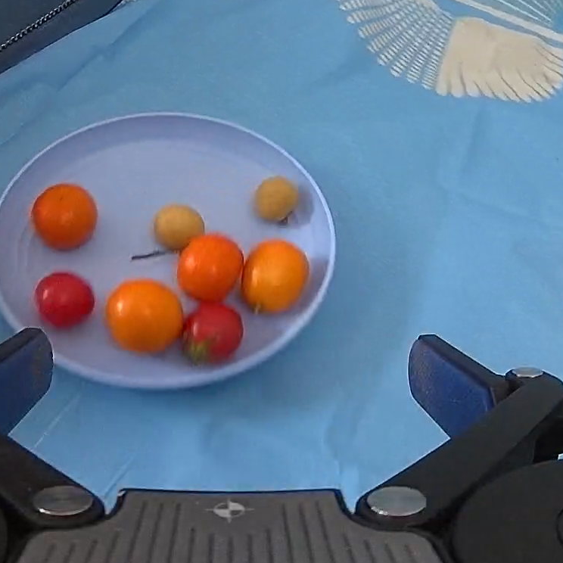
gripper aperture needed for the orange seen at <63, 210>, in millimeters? 37
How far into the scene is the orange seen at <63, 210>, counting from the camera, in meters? 0.306
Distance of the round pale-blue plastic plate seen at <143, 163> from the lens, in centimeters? 36.2
